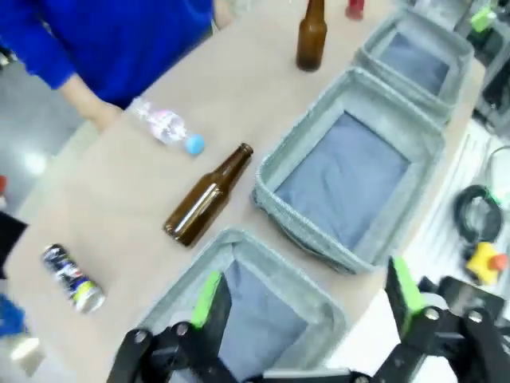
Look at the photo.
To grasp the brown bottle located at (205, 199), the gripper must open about 5.4 centimetres.
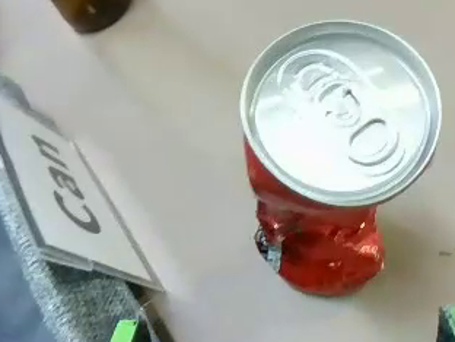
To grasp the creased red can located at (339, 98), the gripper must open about 4.6 centimetres.
